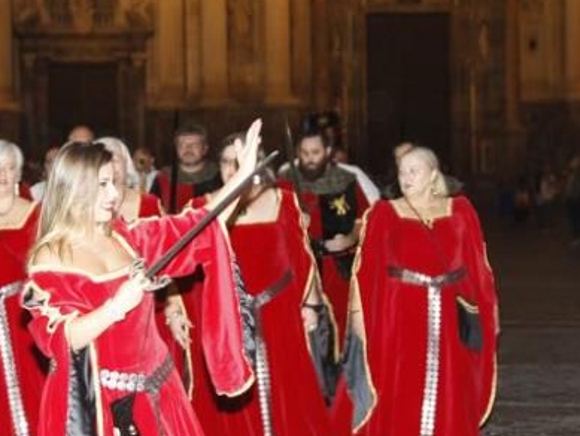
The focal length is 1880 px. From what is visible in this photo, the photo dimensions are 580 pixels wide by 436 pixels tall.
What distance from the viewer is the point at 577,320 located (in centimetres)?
2153

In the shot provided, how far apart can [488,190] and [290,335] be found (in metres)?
31.2

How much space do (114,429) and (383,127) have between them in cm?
3530

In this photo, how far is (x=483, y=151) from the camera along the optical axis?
139ft

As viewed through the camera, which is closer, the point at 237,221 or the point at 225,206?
the point at 225,206

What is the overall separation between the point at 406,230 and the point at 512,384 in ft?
16.8

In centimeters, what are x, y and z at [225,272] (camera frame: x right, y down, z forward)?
(-25, 21, 734)

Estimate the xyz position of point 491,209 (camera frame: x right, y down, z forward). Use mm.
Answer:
(4478, -179, 42641)

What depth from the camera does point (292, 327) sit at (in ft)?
37.6

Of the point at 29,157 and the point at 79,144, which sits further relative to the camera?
the point at 29,157

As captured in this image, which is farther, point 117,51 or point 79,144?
point 117,51

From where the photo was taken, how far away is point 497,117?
1663 inches

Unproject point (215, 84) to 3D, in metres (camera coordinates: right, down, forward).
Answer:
(-1.56, -2.80, 39.55)

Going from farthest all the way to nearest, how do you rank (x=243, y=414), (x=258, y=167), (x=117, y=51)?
1. (x=117, y=51)
2. (x=243, y=414)
3. (x=258, y=167)

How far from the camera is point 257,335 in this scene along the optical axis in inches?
446

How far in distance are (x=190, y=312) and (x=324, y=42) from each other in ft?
98.5

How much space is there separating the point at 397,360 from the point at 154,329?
165 inches

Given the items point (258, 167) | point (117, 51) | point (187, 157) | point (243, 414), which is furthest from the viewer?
point (117, 51)

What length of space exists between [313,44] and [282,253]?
2994cm

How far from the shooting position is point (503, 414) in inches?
565

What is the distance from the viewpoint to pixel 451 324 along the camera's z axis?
36.9 feet

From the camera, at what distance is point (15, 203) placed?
10816 mm

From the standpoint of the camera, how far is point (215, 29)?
39348 mm
